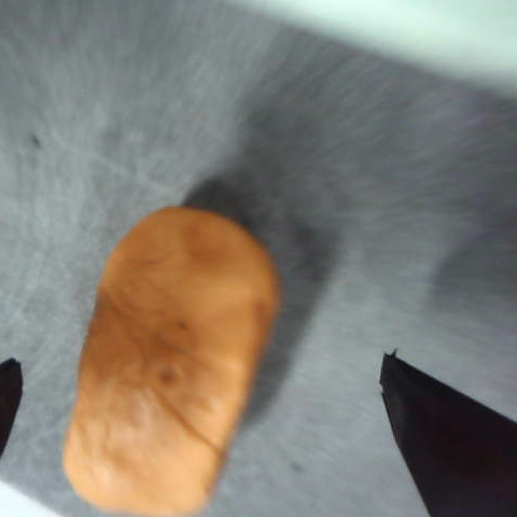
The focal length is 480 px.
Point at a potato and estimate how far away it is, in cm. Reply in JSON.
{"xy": [172, 353], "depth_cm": 12.5}
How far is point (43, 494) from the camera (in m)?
0.205
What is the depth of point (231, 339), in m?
0.122
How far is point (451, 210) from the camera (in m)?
0.143
